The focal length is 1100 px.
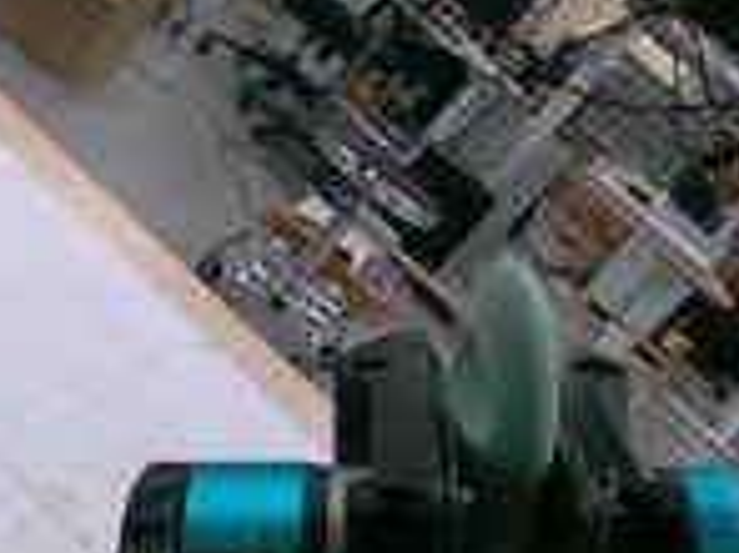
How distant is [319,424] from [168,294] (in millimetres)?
107

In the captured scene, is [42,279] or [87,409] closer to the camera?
[87,409]

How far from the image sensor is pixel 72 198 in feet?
1.956

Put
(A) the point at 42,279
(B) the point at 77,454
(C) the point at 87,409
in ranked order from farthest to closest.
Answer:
(A) the point at 42,279 > (C) the point at 87,409 > (B) the point at 77,454

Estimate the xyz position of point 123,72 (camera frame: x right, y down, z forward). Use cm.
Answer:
(-75.7, -62.0, 343.0)

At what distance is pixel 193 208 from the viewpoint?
112.54 inches

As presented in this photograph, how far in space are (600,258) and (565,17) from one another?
969 millimetres

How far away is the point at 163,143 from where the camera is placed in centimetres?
313.0

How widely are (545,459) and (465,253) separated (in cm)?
365.3

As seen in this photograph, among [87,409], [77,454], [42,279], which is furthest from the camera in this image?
[42,279]

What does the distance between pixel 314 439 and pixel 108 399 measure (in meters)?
0.131

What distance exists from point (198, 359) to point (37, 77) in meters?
2.520

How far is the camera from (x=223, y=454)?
1.487 ft

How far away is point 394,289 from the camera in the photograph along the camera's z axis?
324.8 cm

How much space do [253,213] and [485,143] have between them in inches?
39.34

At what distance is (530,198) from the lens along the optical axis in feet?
12.477

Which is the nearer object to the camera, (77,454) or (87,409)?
(77,454)

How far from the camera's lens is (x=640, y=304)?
3856 mm

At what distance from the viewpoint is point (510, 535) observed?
3.61 inches

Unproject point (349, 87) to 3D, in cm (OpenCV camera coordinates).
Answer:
(-7.0, -65.0, 389.4)

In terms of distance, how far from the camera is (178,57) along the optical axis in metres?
3.916

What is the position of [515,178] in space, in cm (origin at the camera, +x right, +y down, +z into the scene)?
(49.9, -32.8, 378.9)
